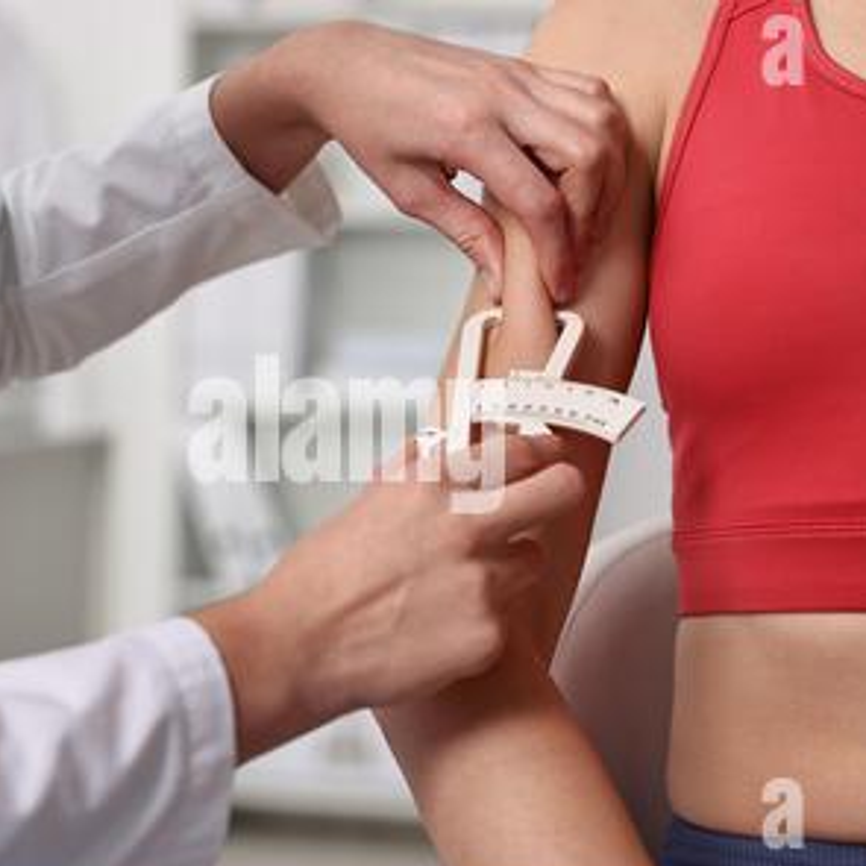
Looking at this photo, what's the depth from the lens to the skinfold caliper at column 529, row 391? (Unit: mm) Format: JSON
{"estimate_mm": 1140}
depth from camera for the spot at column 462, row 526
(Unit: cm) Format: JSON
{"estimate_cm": 102.4}
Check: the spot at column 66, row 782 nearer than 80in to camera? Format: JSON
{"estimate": true}
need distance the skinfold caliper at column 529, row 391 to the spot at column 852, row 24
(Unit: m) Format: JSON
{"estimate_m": 0.243}
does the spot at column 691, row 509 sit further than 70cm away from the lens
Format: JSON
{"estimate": true}
